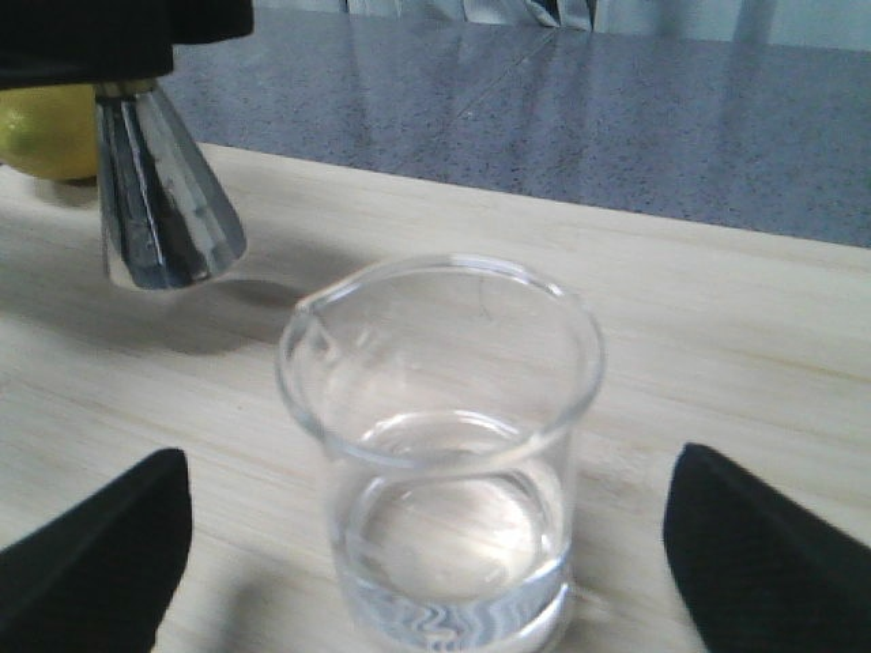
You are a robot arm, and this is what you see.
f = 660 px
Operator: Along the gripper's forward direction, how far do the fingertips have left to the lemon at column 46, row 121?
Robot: 6.8in
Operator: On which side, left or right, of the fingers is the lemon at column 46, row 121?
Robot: left
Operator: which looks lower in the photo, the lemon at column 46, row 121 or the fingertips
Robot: the fingertips
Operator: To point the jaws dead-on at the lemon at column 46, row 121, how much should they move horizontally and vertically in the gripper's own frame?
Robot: left: 5.9in; up: 1.9in
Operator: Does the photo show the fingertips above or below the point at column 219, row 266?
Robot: below
